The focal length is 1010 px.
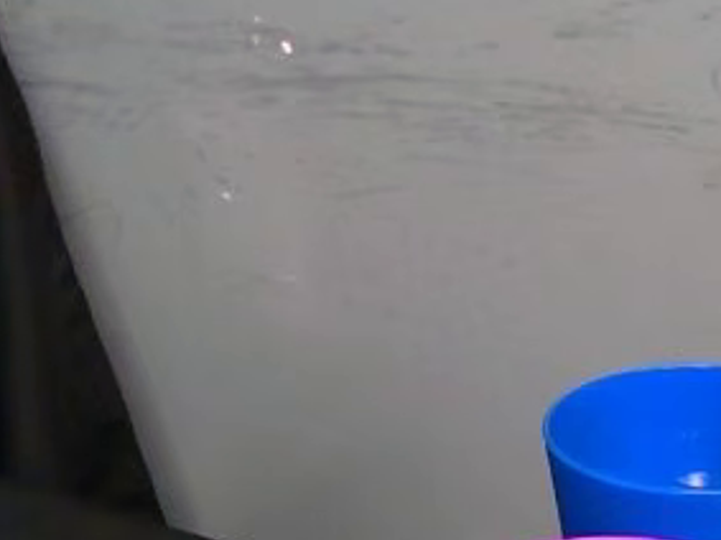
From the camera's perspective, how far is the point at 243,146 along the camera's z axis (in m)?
0.774

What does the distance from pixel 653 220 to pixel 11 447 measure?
588mm

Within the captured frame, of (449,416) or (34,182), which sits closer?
(449,416)

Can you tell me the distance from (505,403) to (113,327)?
0.405 m

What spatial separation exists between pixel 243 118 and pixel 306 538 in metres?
0.381

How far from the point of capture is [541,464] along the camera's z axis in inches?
28.04

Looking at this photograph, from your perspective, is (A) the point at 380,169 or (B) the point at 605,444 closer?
(B) the point at 605,444

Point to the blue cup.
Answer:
(706, 472)

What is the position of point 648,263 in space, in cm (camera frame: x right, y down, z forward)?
(17.6, -0.4, 60.0)

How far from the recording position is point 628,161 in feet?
1.917

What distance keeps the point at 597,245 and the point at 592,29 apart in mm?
132

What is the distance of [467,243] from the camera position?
67.9 cm

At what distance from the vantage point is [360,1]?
66.2 cm

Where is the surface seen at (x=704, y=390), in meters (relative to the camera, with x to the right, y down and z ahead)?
(0.078, 0.027, 0.217)

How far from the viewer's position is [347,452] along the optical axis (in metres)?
0.832

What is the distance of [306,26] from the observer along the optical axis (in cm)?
69.7

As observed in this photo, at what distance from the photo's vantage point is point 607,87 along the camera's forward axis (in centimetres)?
57.6

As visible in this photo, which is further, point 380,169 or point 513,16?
point 380,169
